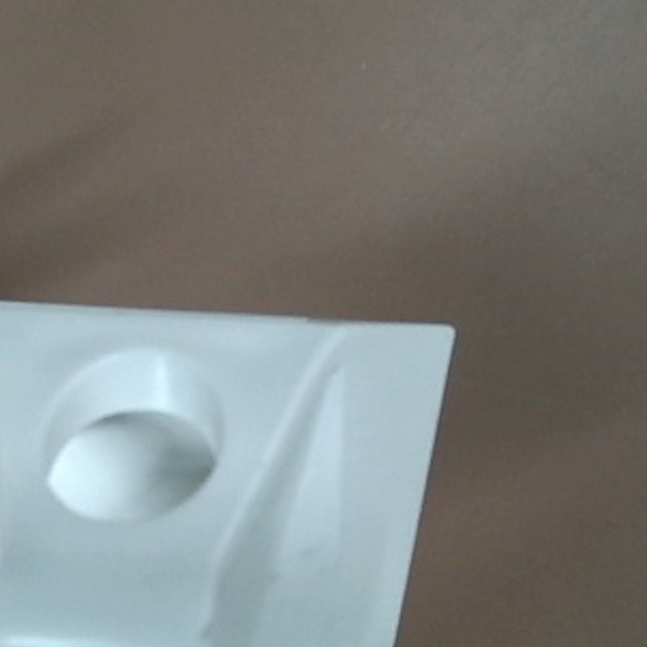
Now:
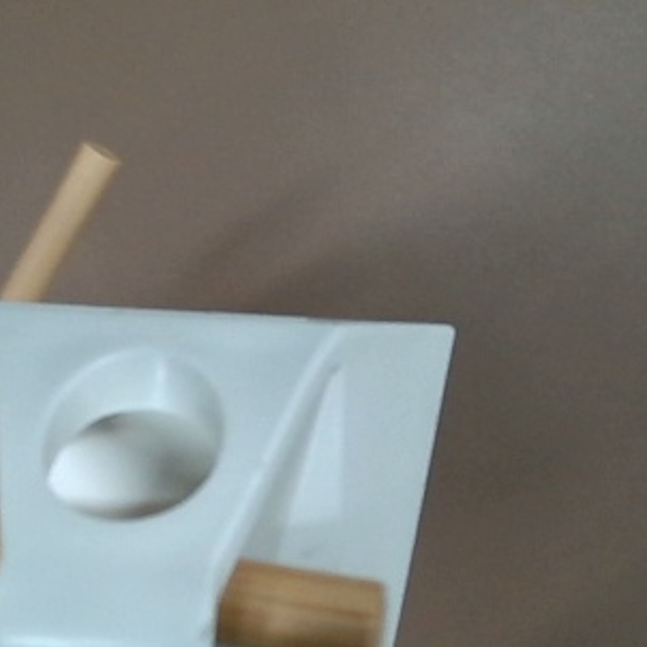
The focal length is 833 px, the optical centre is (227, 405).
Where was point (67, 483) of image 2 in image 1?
moved
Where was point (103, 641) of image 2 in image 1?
moved
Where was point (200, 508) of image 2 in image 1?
moved
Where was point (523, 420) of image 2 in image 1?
hidden
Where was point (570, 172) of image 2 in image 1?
[340, 139]
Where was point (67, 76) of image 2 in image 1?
out of view
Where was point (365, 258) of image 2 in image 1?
[136, 207]
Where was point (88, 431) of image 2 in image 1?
moved
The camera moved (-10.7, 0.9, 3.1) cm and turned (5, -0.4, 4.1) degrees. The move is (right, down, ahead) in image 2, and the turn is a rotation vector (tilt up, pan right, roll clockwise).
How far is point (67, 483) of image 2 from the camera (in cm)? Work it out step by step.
In image 1: it moved, so can't triangulate
Depth by eye: about 11.2 cm
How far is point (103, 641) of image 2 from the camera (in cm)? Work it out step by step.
In image 1: it moved, so can't triangulate
Depth by eye: about 9.2 cm
